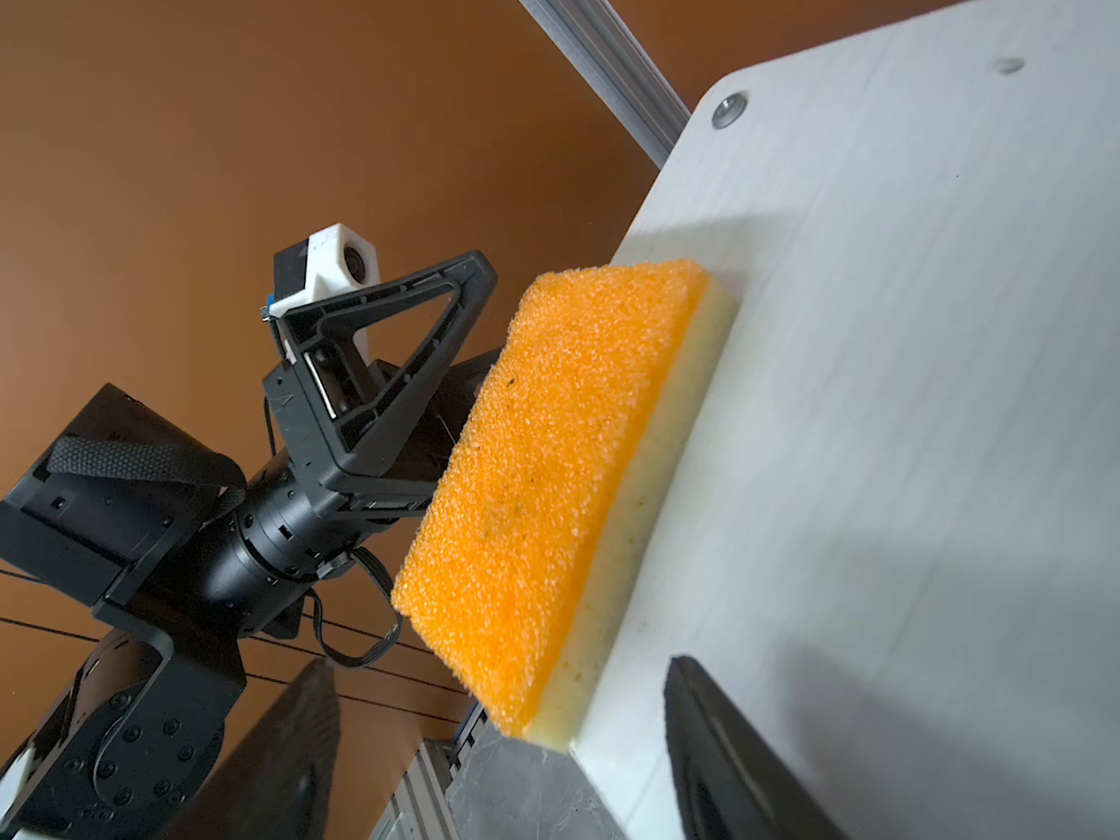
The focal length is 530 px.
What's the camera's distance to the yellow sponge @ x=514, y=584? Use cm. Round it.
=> 14 cm.
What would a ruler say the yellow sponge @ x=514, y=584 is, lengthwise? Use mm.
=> 114 mm.
